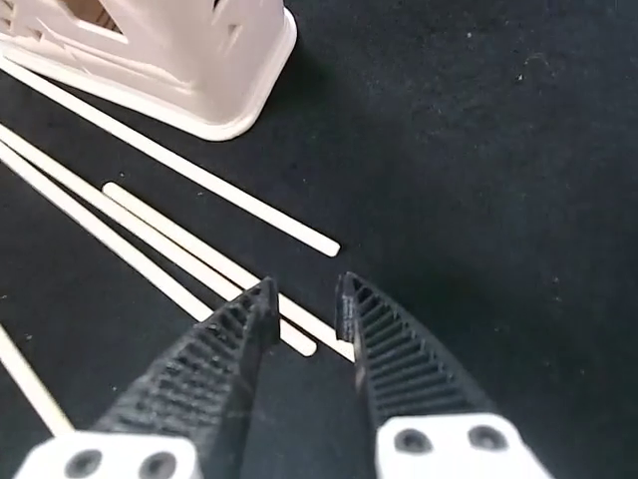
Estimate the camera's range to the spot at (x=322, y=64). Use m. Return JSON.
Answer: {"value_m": 0.209}
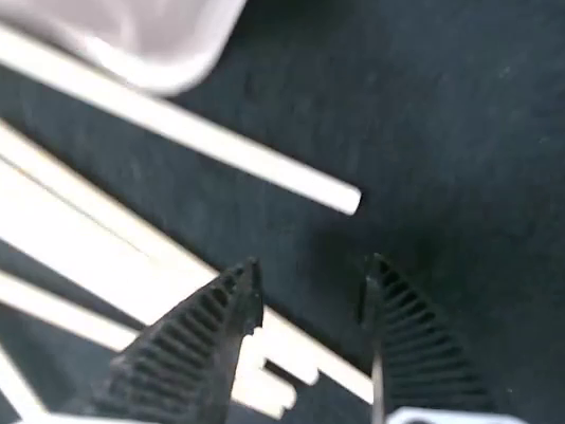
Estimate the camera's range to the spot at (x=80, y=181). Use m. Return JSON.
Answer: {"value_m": 0.146}
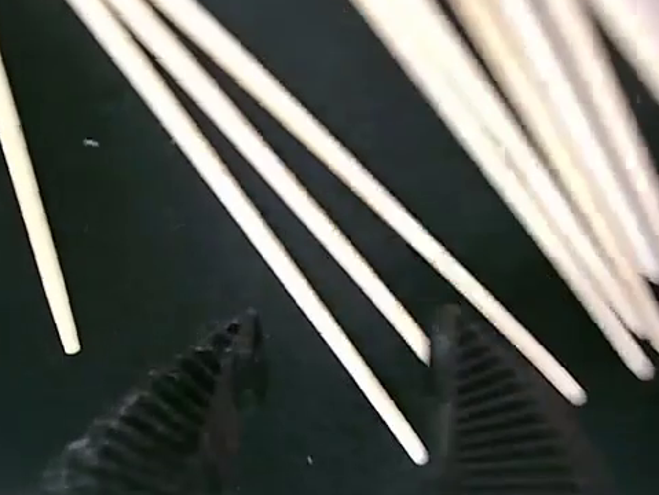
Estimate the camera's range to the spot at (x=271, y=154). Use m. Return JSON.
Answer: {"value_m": 0.173}
